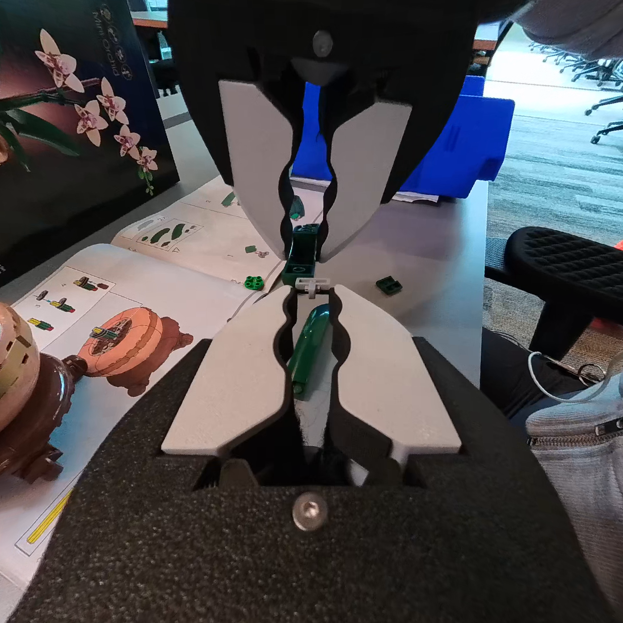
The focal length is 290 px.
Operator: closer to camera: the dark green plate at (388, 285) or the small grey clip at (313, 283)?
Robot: The small grey clip
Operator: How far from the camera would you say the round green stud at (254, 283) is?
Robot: ~24.9 cm
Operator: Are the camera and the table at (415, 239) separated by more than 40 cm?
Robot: No
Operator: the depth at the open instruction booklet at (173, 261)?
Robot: ~26.8 cm
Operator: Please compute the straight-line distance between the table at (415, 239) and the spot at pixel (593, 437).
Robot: ~20.8 cm
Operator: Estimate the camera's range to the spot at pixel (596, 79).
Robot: ~417.9 cm
